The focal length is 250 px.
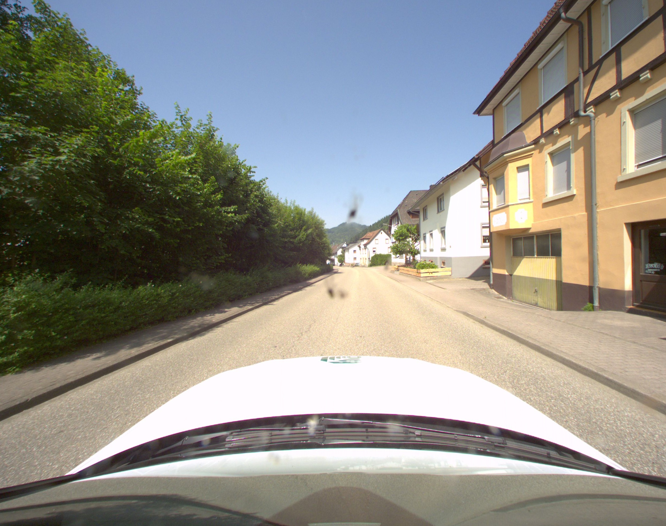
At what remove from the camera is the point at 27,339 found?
161 inches

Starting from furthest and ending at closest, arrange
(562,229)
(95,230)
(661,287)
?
(562,229), (95,230), (661,287)

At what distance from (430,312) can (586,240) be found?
5.06m

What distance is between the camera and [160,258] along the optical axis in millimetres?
9660

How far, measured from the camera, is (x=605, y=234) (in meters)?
6.82

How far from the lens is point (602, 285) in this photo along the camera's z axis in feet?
22.8

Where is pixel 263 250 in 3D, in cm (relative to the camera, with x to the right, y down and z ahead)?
(-512, -78, 1723)

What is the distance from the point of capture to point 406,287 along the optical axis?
1529 centimetres

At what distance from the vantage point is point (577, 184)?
7660 millimetres

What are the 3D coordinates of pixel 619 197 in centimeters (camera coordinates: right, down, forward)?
(730, -163, 645)

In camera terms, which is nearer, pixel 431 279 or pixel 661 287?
pixel 661 287

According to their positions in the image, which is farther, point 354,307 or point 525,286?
point 525,286

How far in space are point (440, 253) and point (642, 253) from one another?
50.0 ft

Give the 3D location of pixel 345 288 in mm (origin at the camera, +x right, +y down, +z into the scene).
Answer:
(478, 1661, 15555)

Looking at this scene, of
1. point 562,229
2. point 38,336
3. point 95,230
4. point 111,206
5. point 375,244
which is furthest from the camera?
point 375,244

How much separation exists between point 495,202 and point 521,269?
3.18 meters

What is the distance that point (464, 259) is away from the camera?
18567 millimetres

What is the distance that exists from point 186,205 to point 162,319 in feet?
14.7

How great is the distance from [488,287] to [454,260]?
5.60 metres

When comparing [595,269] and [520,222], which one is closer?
[595,269]

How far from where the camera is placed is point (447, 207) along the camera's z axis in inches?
766

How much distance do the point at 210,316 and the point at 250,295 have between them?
5048 mm

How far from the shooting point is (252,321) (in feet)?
24.8
